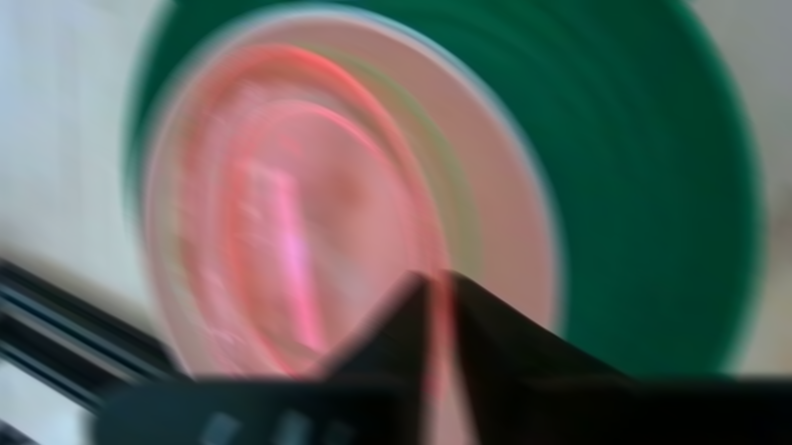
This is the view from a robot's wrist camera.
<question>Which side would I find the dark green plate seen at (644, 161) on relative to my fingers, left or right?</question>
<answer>right</answer>
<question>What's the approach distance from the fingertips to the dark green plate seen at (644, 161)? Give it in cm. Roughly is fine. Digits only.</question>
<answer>3</answer>
